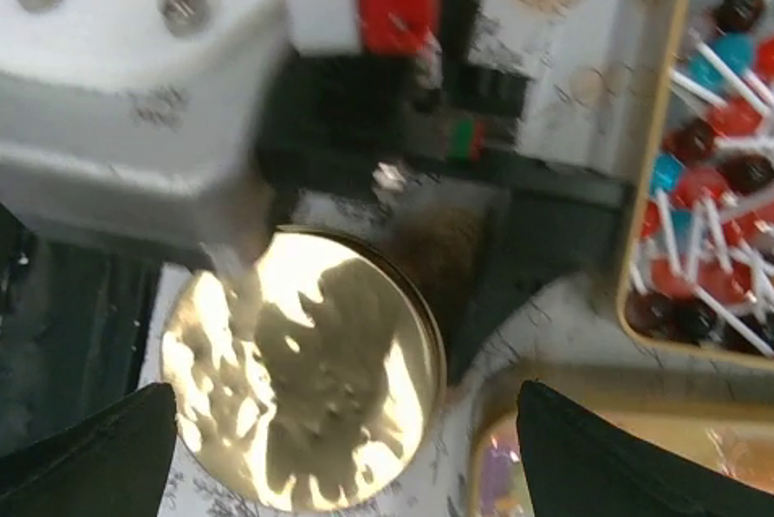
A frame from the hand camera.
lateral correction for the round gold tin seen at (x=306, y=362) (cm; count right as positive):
-1
